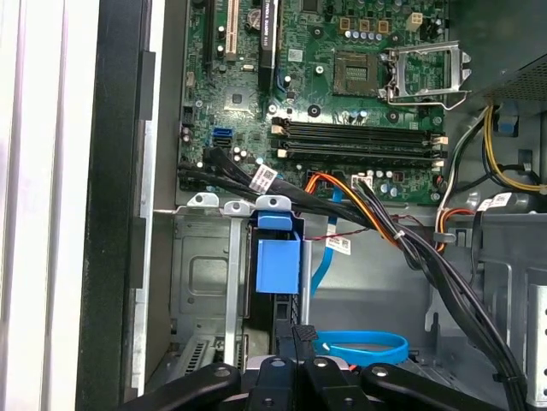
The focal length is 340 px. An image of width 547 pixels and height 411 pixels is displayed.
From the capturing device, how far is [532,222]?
211 millimetres

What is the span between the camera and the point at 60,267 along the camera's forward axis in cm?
31.2

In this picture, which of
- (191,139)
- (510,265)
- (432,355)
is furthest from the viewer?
(432,355)

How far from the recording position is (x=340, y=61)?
1.031ft

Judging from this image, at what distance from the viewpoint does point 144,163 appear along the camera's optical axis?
153 mm

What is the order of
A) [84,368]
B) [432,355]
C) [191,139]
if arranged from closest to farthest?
[84,368] < [191,139] < [432,355]

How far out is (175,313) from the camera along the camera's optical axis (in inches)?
12.24

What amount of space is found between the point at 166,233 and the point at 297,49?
20.5 centimetres

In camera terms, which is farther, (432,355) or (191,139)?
(432,355)

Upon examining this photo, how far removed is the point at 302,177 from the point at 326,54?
0.390 ft

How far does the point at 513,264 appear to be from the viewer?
0.229m

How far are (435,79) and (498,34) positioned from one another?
0.063 m

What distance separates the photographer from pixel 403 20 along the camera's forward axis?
0.320m

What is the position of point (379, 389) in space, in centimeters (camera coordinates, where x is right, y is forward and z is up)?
(3.3, 10.4, -5.5)

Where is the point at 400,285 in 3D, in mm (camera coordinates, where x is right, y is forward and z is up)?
(126, 330, -73)

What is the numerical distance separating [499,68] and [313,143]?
0.508 ft

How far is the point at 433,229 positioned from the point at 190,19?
11.81 inches

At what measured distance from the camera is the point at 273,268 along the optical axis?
0.541 ft

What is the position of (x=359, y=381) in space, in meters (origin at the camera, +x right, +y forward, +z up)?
(0.028, 0.108, -0.055)

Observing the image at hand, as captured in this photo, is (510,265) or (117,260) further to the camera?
(510,265)

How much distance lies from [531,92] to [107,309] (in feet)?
1.144

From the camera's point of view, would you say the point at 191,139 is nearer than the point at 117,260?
No

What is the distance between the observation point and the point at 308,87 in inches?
12.31
